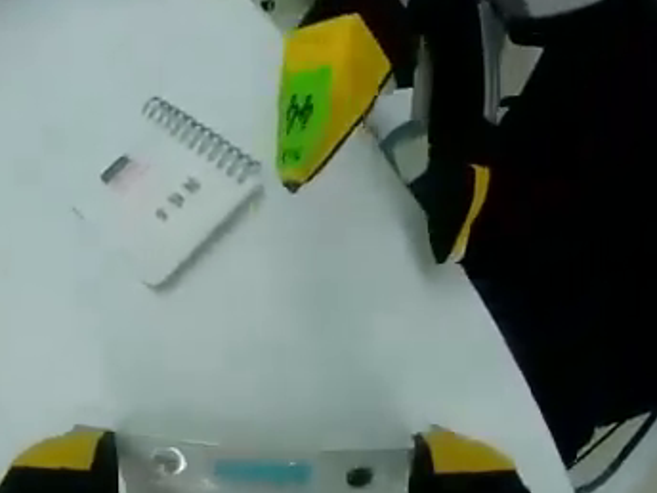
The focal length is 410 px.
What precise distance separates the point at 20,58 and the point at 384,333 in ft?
1.370

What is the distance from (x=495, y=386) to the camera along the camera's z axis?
0.196 m

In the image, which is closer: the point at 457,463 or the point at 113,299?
the point at 457,463

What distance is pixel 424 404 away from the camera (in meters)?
0.191

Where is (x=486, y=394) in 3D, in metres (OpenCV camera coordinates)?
(0.087, 0.078, 0.194)

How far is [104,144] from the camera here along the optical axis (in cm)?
23.2

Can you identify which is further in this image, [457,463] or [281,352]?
[281,352]

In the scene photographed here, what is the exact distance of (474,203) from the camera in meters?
0.176

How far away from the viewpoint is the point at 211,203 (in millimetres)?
216

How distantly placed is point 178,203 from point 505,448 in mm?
227

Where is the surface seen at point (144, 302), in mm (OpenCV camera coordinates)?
(-99, 31, 199)

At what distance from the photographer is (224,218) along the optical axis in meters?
0.214

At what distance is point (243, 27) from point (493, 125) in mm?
233

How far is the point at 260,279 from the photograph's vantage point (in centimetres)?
21.1

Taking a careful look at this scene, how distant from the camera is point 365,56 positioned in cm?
10.2

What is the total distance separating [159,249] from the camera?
205mm

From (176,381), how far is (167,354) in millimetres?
15

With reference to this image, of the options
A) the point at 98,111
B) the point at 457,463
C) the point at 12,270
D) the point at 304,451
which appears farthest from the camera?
the point at 98,111

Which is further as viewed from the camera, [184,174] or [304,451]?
[184,174]

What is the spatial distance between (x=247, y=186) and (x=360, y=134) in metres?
0.085

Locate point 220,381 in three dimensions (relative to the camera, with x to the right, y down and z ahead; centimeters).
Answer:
(-5.2, 6.8, 18.7)

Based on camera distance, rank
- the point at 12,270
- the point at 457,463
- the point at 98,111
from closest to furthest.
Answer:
the point at 457,463
the point at 12,270
the point at 98,111

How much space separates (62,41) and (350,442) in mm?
419
